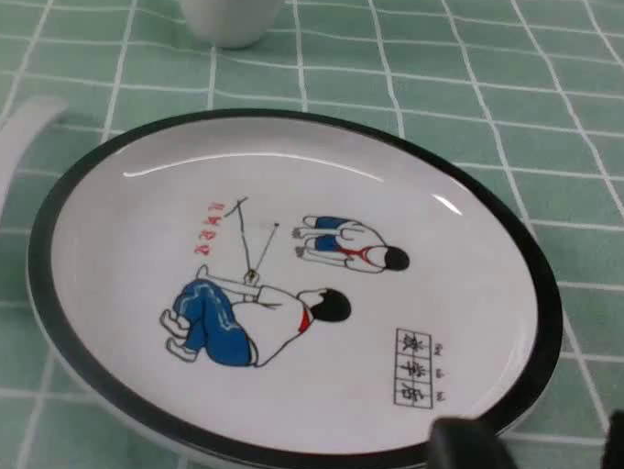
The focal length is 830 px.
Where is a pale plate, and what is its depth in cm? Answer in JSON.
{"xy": [297, 395], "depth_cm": 27.3}
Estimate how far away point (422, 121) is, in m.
0.417
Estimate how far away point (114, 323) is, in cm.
28.4
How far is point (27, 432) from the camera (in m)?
0.256
